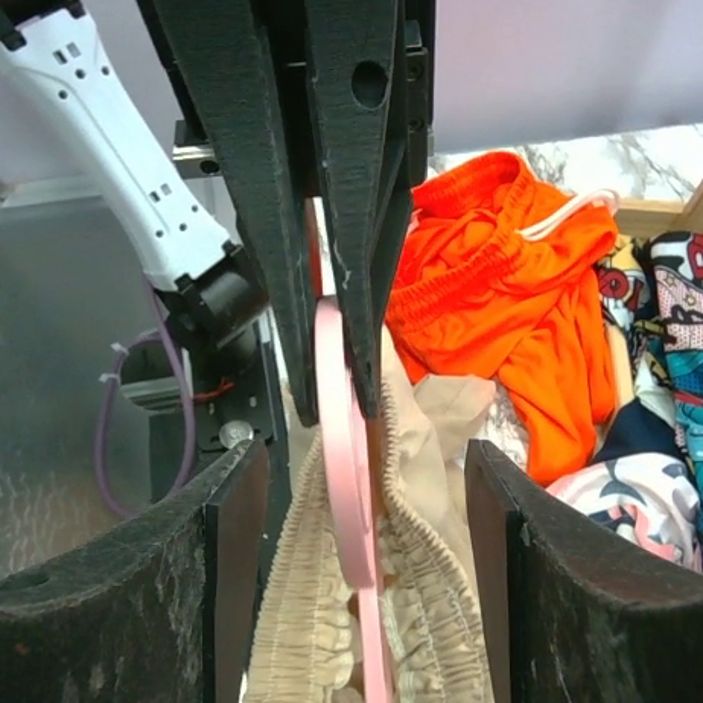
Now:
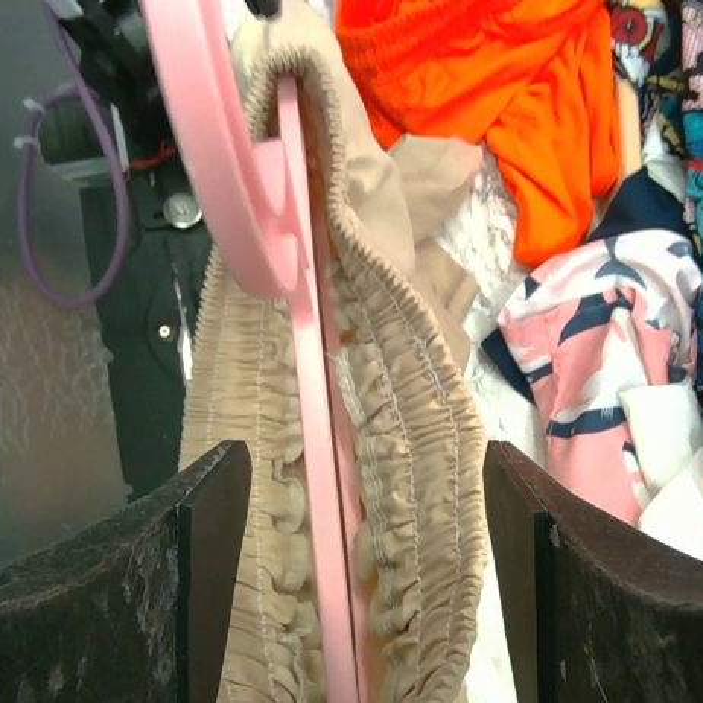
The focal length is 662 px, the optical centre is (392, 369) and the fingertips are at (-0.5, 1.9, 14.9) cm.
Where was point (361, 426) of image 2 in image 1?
[401, 661]
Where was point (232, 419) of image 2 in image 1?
[292, 648]
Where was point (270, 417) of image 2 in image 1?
[323, 647]
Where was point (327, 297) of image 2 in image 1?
[378, 548]
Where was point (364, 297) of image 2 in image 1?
[408, 551]
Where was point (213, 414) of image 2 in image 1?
[277, 643]
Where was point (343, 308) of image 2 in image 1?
[389, 556]
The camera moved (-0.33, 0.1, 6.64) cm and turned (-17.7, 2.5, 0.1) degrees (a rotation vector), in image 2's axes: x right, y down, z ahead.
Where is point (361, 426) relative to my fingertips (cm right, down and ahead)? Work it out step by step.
Match in image 1: (401, 661)
Lens distortion: too large to triangulate
Depth ≈ 21.0 cm
Right of the camera = (x - centre x) × depth / focal length = (361 - 392) × 21.0 / 662 = -1.0 cm
Down from the camera = (y - centre y) × depth / focal length = (426 - 369) × 21.0 / 662 = 1.8 cm
Offset = (right, down, depth) - fingertips = (-1.0, 1.8, 21.0) - (-0.5, 1.9, 14.9) = (-0.5, -0.1, 6.1) cm
Would the fingertips close on that exact spot? no
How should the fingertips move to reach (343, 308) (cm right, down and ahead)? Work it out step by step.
Match in image 1: (389, 556)
Lens distortion: too large to triangulate
Depth ≈ 20.6 cm
Right of the camera = (x - centre x) × depth / focal length = (343 - 392) × 20.6 / 662 = -1.5 cm
Down from the camera = (y - centre y) × depth / focal length = (308 - 369) × 20.6 / 662 = -1.9 cm
Offset = (right, down, depth) - fingertips = (-1.5, -1.9, 20.6) - (-0.5, 1.9, 14.9) = (-1.0, -3.8, 5.7) cm
Would the fingertips close on that exact spot? no
